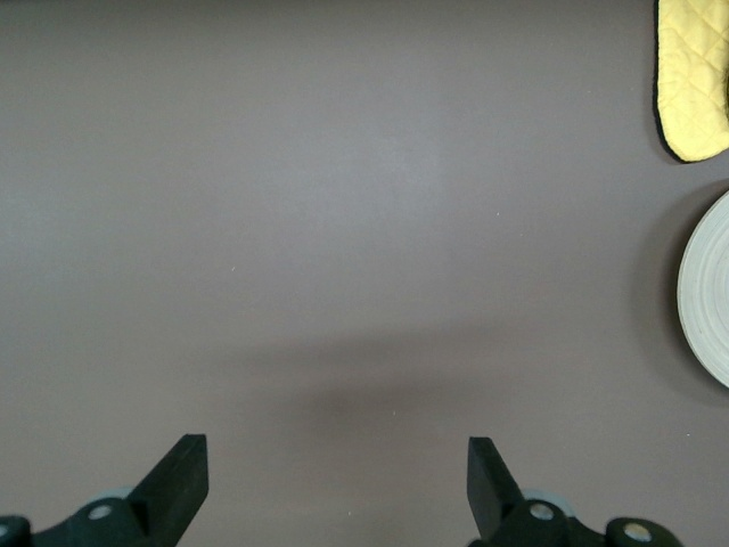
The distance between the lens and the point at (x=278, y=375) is 56.9 cm.
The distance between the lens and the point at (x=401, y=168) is 54.7 cm.
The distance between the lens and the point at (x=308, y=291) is 56.0 cm.
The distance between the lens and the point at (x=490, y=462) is 12.9 cm.
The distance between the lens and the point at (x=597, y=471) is 57.7 cm.
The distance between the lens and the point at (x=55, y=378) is 57.0 cm.
